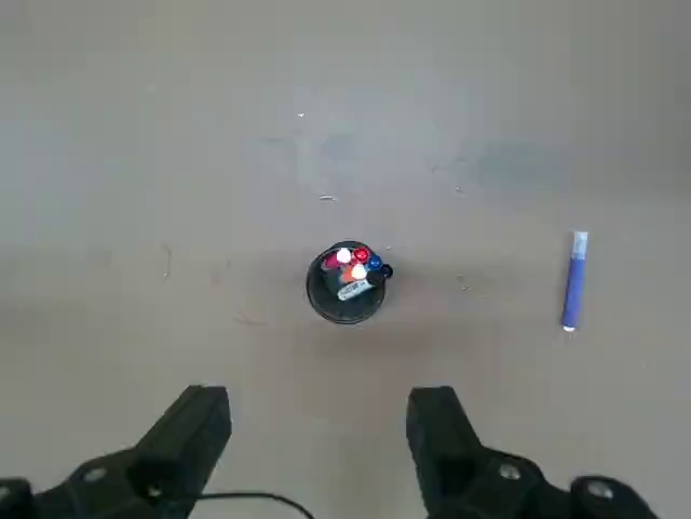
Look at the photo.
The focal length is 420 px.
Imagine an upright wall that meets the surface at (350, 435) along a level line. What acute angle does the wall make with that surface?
90°
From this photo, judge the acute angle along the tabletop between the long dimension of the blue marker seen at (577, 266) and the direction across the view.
88°
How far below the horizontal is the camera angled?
81°
